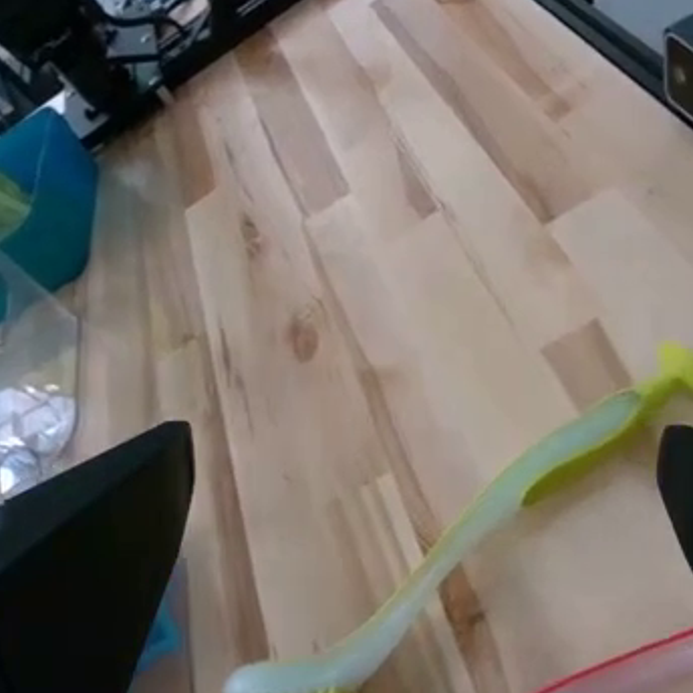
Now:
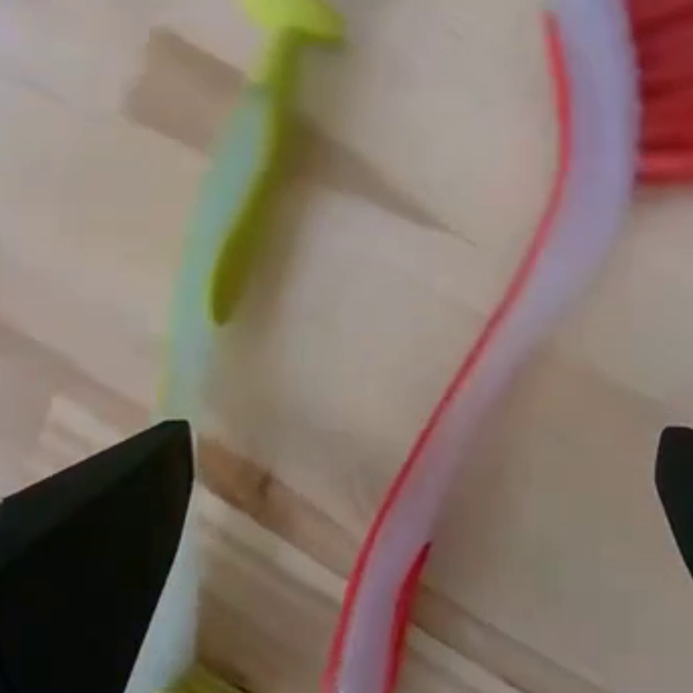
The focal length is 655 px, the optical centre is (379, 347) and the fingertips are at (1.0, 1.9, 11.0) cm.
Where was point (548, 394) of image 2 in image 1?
out of view
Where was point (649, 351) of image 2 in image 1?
out of view
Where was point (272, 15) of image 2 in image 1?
[672, 365]
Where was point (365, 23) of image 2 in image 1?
out of view
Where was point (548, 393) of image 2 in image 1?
out of view
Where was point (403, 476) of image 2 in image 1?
[570, 680]
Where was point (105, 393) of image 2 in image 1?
[418, 494]
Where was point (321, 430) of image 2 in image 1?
[537, 617]
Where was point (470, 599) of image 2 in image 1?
out of view
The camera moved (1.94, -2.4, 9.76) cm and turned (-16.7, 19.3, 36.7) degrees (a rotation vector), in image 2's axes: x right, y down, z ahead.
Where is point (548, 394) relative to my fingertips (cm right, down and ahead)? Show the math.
Match in image 1: out of view, so can't triangulate
Estimated depth: about 17.6 cm
Right of the camera = (x - centre x) * depth / focal length = (548 - 379) * 17.6 / 655 = 4.5 cm
Down from the camera = (y - centre y) * depth / focal length = (394 - 347) * 17.6 / 655 = 1.3 cm
From the fingertips = (right, down, depth) - fingertips = (4.5, 1.3, 17.6) - (1.0, 1.9, 11.0) = (3.5, -0.6, 6.6) cm
Between the fingers? no
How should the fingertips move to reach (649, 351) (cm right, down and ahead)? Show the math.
Match in image 1: out of view, so can't triangulate
Estimated depth: about 16.9 cm
Right of the camera = (x - centre x) * depth / focal length = (649 - 379) * 16.9 / 655 = 7.0 cm
Down from the camera = (y - centre y) * depth / focal length = (351 - 347) * 16.9 / 655 = 0.1 cm
From the fingertips = (right, down, depth) - fingertips = (7.0, 0.1, 16.9) - (1.0, 1.9, 11.0) = (6.0, -1.8, 5.9) cm
Between the fingers? no
